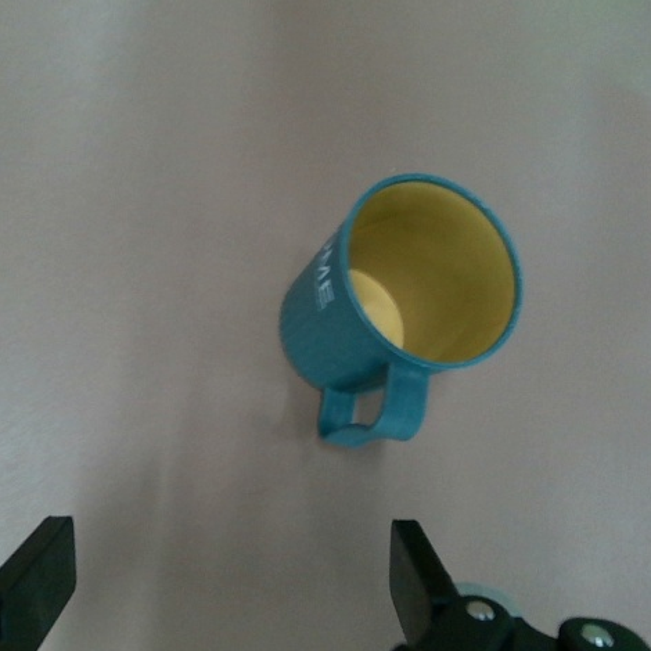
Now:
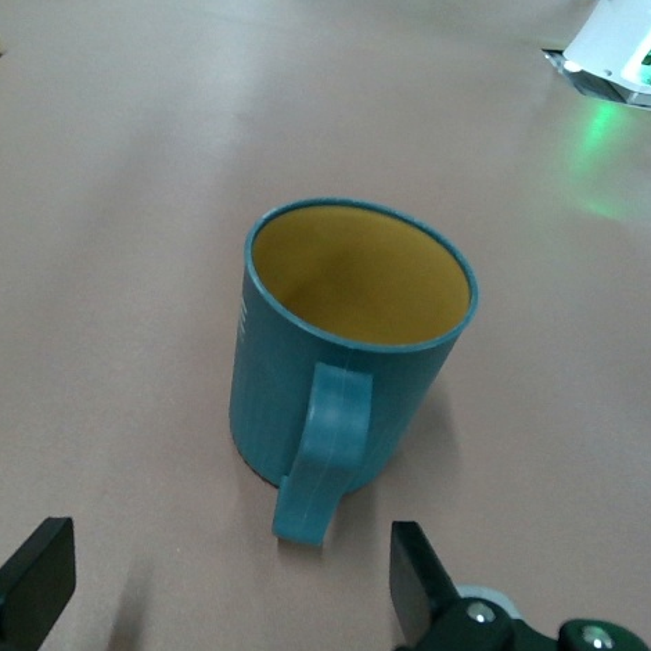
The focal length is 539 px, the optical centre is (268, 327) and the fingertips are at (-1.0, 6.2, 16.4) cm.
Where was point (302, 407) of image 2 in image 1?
[363, 374]
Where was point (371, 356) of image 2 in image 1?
[429, 369]
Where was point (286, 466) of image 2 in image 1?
[333, 387]
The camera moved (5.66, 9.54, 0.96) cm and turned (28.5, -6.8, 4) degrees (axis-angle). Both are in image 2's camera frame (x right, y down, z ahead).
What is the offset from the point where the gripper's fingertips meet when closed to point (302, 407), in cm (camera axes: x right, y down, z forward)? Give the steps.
In image 1: (363, 374)
Lens distortion: small
Without the rotation = (363, 374) rotated by (-28.5, 6.8, -4) degrees = (472, 679)
Disparity in y = 679 - 407 = 272 px
Pixels from centre = 679 - 327 = 352 px
Depth = (focal length × move down - pixels from centre × move ahead) / disparity = (539 × 9.54 - 352 × 0.96) / 272 = (5142.06 - 337.92) / 272 = 4804.14 / 272 = 17.7 cm
Right of the camera = (x - centre x) × depth / focal length = (302 - 268) × 17.7 / 539 = 1.1 cm
Down from the camera = (y - centre y) × depth / focal length = (407 - 327) × 17.7 / 539 = 2.6 cm
Offset = (right, down, depth) - fingertips = (1.1, 2.6, 17.7) - (-1.0, 6.2, 16.4) = (2.1, -3.6, 1.3) cm
Between the fingers? no
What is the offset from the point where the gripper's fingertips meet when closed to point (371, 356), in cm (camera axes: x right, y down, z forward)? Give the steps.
In image 1: (429, 369)
Lens distortion: small
Without the rotation = (429, 369) rotated by (-28.5, 6.8, -4) degrees = (555, 669)
Disparity in y = 669 - 356 = 313 px
Pixels from centre = 669 - 327 = 342 px
Depth = (focal length × move down - pixels from centre × move ahead) / disparity = (539 × 9.54 - 342 × 0.96) / 313 = (5142.06 - 328.32) / 313 = 4813.74 / 313 = 15.4 cm
Right of the camera = (x - centre x) × depth / focal length = (371 - 268) × 15.4 / 539 = 2.9 cm
Down from the camera = (y - centre y) × depth / focal length = (356 - 327) × 15.4 / 539 = 0.8 cm
Offset = (right, down, depth) - fingertips = (2.9, 0.8, 15.4) - (-1.0, 6.2, 16.4) = (3.9, -5.4, -1.0) cm
Between the fingers? no
